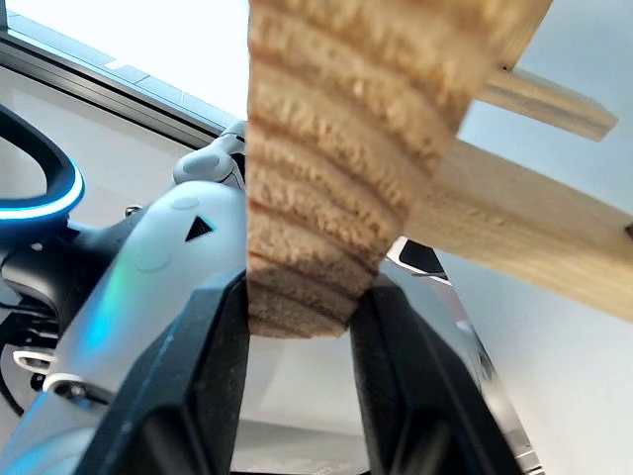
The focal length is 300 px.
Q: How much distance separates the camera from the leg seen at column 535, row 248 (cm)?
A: It's roughly 10.0 centimeters from the lens.
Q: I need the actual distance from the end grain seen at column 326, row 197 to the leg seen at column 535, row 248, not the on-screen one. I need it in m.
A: 0.080 meters
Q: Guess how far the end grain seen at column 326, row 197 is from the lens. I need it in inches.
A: About 2.6 inches.
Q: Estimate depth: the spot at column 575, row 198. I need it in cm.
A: It's 11.2 centimeters away.
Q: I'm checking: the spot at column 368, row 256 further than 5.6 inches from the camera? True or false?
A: false
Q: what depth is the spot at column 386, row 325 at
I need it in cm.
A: I'd estimate 6.6 centimeters.
